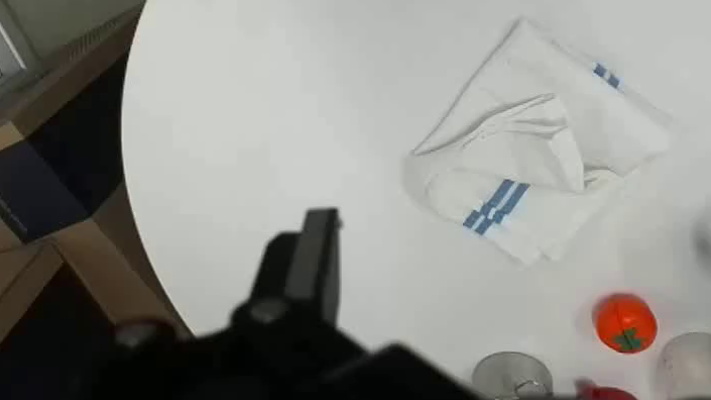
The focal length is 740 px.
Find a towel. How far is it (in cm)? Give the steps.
Pixel: (535, 147)
Endpoints: (462, 93), (601, 205)
Span in the image = √((601 - 462)² + (205 - 93)²) = 179 px
True span ≈ 17.3 cm
Distance from the camera = focal length × true span / span in the image = 740 × 17.3 / 179 = 71.5 cm
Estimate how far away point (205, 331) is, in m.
0.911
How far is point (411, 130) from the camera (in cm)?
71.0
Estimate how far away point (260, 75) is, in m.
0.709
